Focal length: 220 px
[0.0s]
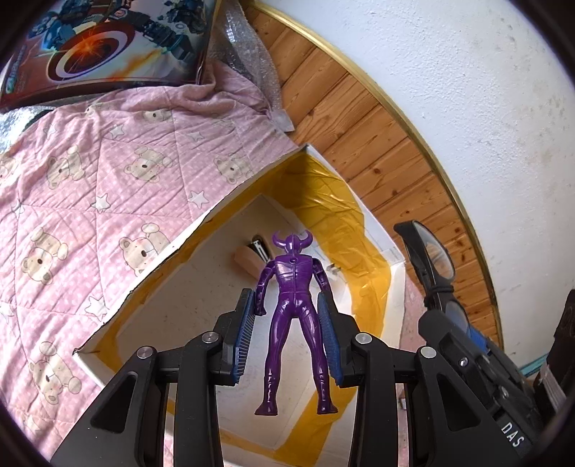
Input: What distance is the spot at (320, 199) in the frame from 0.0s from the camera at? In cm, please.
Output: 30.2 cm
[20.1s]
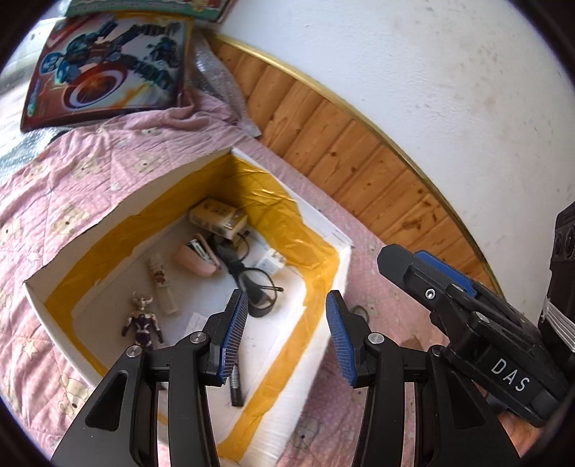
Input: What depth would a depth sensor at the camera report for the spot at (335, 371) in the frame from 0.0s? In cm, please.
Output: 7.2 cm
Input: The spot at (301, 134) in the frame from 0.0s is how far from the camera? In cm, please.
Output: 48.1 cm
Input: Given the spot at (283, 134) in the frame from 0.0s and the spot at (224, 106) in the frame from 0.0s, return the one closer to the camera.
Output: the spot at (224, 106) in the frame from 0.0s
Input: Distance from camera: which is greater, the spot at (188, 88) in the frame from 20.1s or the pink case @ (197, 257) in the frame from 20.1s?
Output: the spot at (188, 88) in the frame from 20.1s
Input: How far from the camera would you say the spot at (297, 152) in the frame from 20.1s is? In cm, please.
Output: 58.0 cm
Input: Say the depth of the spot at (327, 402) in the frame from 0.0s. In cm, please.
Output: 7.7 cm
